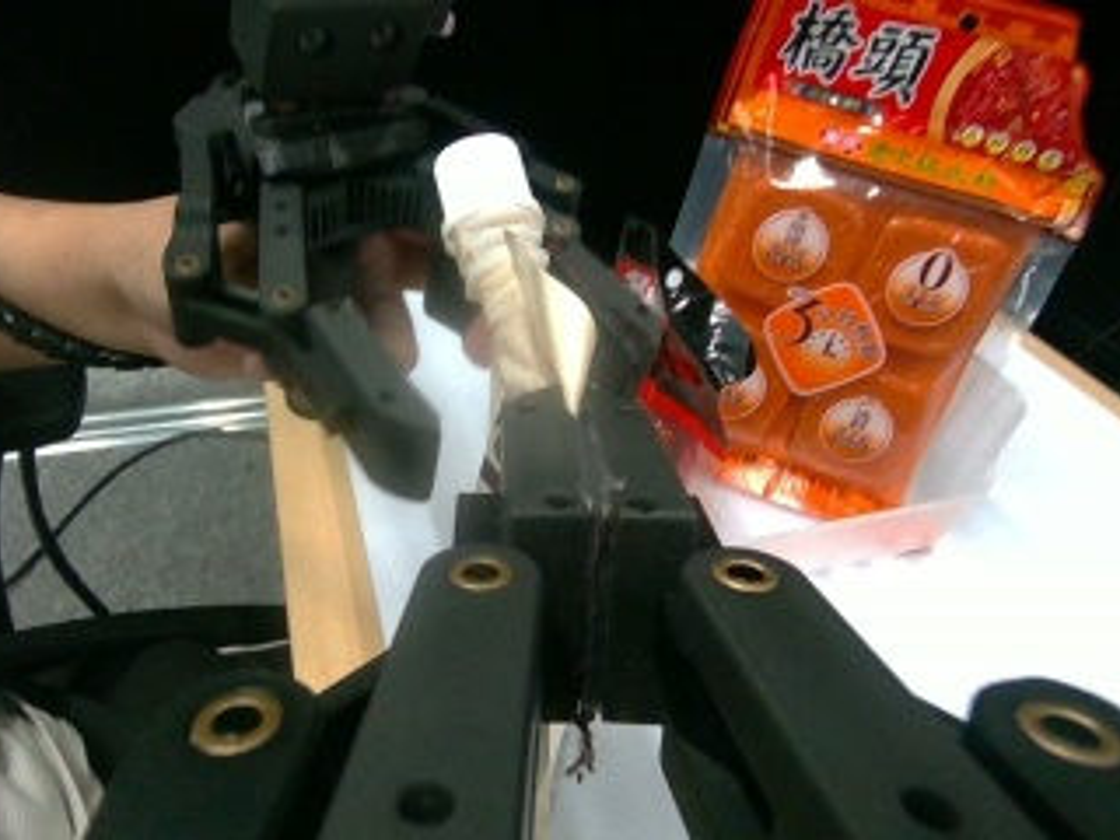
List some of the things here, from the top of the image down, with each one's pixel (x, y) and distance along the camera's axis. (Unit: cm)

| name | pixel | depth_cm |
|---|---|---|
| orange snack package | [880, 183] | 36.7 |
| clear plastic tray | [981, 418] | 38.3 |

